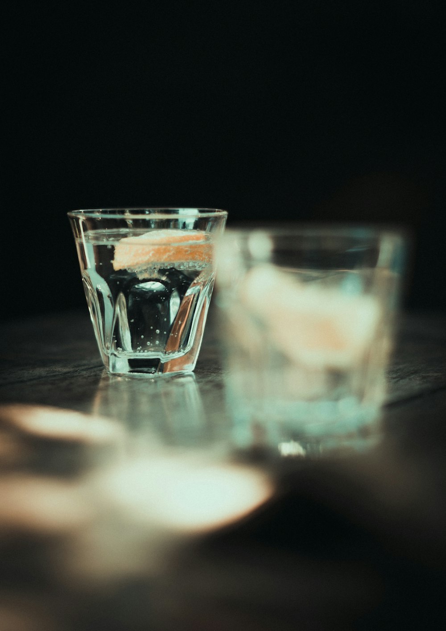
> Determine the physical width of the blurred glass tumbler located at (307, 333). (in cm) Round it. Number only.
7
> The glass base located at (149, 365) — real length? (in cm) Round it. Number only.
5
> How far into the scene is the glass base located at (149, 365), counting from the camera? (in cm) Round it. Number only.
55
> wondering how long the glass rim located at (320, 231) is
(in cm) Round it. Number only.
8
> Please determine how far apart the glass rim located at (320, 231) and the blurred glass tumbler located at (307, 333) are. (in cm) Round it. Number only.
4
